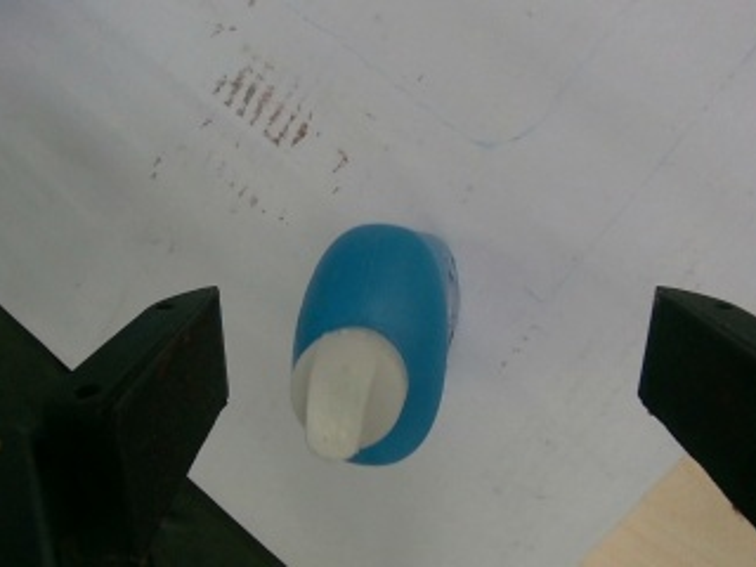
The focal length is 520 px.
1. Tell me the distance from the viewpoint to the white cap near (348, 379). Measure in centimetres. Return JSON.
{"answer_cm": 14.3}
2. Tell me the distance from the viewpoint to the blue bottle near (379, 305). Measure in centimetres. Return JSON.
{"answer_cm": 15.9}
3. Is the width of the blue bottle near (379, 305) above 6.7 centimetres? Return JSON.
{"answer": false}
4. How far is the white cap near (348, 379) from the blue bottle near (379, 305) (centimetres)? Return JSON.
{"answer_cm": 2.7}
